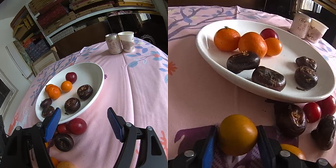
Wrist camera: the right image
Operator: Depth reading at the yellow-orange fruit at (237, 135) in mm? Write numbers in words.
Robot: ninety-nine millimetres
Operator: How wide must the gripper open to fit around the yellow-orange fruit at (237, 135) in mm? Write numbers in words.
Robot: thirty-three millimetres
